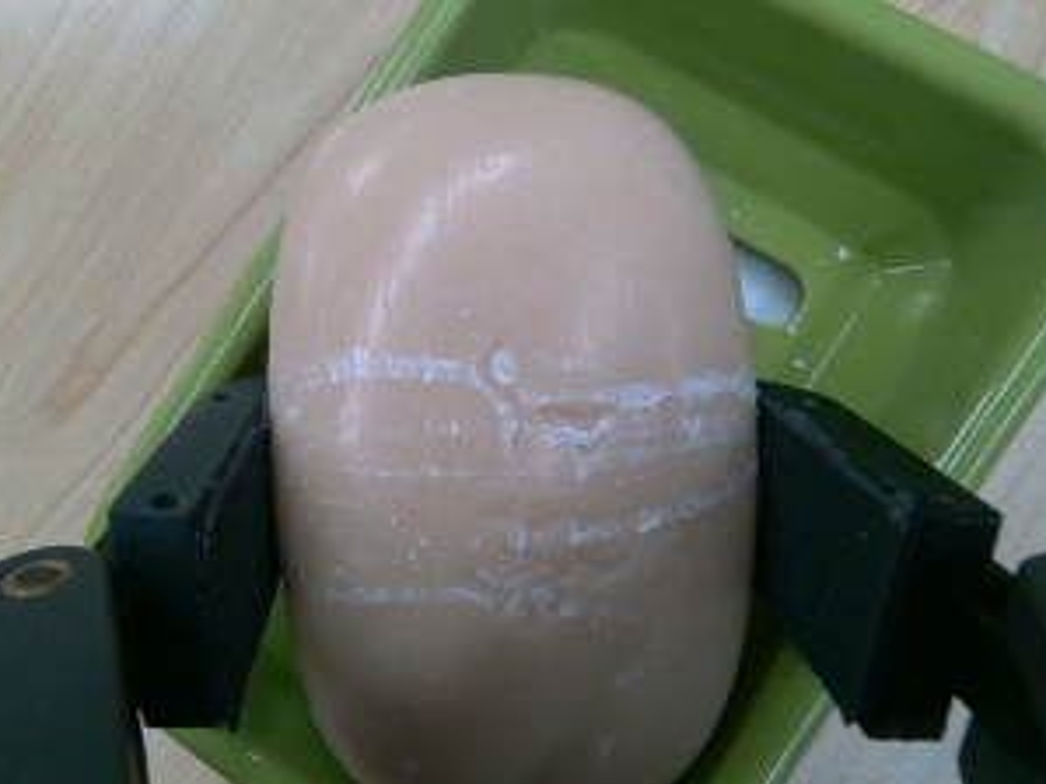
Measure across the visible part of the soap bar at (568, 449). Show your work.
Actual size ≈ 4.9 cm
Endpoints: (273, 469), (754, 438)
Apparent size = √((754 − 273)² + (469 − 438)²) = 482 px
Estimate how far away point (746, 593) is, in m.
0.08
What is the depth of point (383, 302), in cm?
7.0
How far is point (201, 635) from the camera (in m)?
0.07
